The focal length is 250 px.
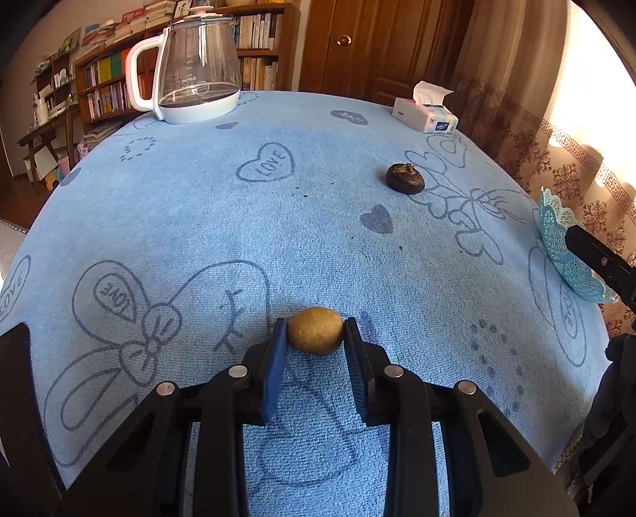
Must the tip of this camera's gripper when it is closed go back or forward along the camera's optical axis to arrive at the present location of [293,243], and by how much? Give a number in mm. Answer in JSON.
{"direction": "forward", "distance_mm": 43}

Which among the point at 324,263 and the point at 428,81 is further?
the point at 428,81

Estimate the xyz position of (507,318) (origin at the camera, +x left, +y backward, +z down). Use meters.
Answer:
(-0.159, -0.154, 0.047)

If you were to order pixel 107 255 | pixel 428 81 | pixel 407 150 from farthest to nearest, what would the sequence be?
1. pixel 428 81
2. pixel 407 150
3. pixel 107 255

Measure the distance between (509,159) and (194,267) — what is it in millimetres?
1183

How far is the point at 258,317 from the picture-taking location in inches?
5.24

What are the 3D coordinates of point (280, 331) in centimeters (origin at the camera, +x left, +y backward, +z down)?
(1.6, -10.7, 3.1)

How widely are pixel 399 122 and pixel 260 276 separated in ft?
1.46

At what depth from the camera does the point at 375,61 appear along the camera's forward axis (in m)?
0.95

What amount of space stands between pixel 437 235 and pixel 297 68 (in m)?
1.35

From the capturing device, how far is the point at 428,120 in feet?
1.24

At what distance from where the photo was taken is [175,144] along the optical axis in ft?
0.81

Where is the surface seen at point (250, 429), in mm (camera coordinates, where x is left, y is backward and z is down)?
(30, -91, 77)

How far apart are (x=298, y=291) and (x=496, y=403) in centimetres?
15.4

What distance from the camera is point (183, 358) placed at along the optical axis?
109mm

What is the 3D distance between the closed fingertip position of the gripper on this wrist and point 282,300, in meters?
0.03

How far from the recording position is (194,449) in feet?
0.26

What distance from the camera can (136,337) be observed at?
4.26 inches

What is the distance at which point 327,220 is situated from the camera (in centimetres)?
19.4

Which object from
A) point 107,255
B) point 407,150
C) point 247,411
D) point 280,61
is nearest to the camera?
point 247,411

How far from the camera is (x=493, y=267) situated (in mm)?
189

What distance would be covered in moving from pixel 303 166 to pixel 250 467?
0.26 metres

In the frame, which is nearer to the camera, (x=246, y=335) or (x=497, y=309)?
(x=246, y=335)

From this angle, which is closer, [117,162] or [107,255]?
[107,255]

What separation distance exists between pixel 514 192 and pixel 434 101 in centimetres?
25.6

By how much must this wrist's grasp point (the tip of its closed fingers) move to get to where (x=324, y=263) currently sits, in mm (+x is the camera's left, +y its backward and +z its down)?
(-6, -35, -34)

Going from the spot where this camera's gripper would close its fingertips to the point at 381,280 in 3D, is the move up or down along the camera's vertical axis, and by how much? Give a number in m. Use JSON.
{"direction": "up", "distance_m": 0.022}
